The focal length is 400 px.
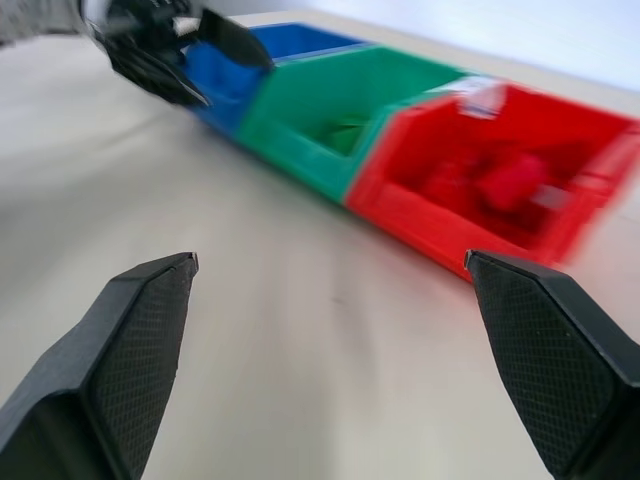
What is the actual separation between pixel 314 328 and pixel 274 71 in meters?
0.202

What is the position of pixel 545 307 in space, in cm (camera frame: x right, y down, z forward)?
(4.1, 1.2, 7.0)

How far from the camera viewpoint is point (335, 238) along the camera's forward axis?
27.0 centimetres

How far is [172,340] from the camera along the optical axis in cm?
8.4

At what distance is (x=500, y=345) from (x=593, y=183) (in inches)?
6.27

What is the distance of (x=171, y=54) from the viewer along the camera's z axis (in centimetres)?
30.9

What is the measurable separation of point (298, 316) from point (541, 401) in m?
0.155

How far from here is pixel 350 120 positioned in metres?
0.359

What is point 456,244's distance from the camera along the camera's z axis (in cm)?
22.4

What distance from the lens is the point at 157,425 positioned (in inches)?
2.92

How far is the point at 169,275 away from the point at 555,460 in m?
0.080

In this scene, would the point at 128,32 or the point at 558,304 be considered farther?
the point at 128,32

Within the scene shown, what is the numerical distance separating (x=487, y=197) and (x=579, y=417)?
22.8 centimetres

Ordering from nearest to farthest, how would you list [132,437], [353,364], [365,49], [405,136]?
[132,437]
[353,364]
[405,136]
[365,49]

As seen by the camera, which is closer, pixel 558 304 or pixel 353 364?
pixel 558 304

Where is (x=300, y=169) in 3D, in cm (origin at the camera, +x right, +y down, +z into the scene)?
(-1.0, -4.9, 28.0)

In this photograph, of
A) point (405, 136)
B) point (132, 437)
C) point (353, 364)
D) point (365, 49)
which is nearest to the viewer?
point (132, 437)

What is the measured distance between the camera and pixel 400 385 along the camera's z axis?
187 mm

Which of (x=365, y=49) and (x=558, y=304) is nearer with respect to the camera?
(x=558, y=304)

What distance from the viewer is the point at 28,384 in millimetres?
56

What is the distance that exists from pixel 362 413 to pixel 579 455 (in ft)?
0.402

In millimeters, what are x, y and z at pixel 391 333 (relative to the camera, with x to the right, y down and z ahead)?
(41, 51, 211)

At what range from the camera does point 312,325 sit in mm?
212
